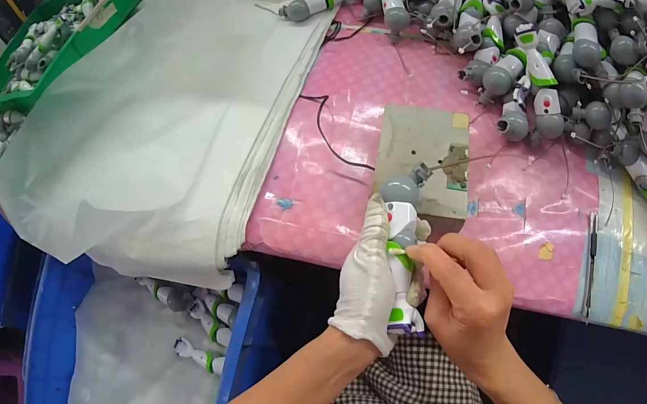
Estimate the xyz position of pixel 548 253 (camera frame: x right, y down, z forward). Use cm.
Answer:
(24.4, 4.9, 32.5)

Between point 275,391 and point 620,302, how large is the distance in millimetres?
393

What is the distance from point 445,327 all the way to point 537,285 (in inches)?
6.04

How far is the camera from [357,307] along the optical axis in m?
0.25

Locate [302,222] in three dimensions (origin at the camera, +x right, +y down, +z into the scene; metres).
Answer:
(-0.024, 0.022, 0.393)

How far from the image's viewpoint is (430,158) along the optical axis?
33.7cm

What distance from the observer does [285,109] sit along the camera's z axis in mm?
450

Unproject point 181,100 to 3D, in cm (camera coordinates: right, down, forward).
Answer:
(-21.8, -16.0, 49.6)

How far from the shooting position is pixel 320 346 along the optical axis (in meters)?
0.26

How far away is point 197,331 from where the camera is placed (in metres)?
0.56

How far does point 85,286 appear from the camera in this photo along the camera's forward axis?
2.092 feet

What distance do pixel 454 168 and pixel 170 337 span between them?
0.53m

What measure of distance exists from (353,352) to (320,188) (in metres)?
0.20

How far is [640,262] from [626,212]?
0.07 m

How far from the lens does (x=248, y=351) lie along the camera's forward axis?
0.45 m

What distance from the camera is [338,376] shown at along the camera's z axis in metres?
0.26

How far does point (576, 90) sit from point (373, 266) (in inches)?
15.15

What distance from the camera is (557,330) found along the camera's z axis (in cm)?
67.7
